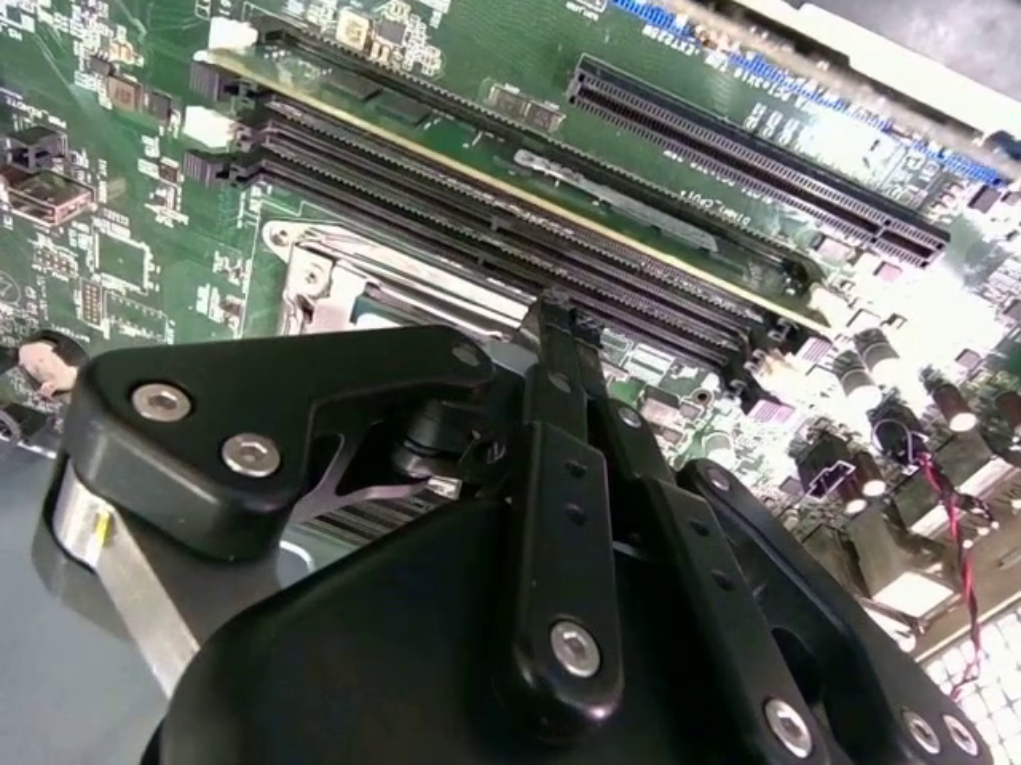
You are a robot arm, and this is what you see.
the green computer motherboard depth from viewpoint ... 173 mm
